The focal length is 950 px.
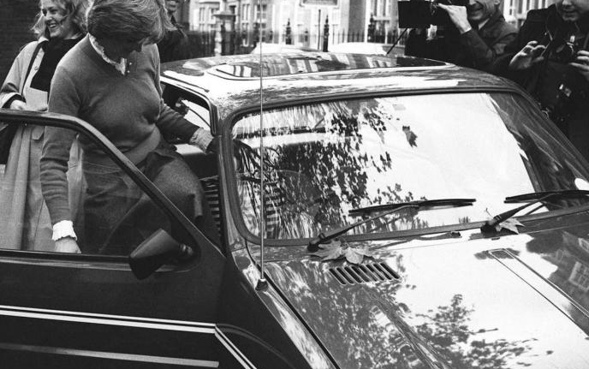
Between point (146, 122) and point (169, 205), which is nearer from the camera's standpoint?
point (169, 205)

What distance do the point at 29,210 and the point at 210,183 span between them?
76 centimetres

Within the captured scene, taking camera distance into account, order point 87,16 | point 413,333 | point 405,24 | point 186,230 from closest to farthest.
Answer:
point 413,333 → point 186,230 → point 87,16 → point 405,24

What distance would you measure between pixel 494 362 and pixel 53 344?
1810mm

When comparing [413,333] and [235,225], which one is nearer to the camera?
[413,333]

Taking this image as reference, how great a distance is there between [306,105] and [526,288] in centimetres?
128

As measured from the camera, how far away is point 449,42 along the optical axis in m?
6.64

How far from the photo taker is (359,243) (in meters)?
3.61

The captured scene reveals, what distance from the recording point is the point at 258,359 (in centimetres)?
324

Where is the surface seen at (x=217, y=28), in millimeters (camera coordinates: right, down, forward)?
(-3506, -7048, 43146)

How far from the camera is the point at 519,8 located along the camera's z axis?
107ft

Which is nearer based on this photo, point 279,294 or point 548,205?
point 279,294

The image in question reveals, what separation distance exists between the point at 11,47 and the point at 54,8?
13.0 meters

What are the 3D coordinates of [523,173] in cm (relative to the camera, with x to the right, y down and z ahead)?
(98, -5, 409)

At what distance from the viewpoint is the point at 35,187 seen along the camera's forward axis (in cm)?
395

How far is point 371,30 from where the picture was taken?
35487 mm

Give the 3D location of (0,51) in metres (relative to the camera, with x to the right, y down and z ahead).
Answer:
(-5.60, -2.53, 18.14)

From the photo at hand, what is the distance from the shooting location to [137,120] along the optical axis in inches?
167

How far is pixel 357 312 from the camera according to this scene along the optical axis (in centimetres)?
315

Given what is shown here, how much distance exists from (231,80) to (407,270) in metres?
1.51

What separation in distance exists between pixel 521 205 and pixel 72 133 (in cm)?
184

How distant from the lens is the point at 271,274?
3399 millimetres

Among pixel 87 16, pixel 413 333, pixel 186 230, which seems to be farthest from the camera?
pixel 87 16
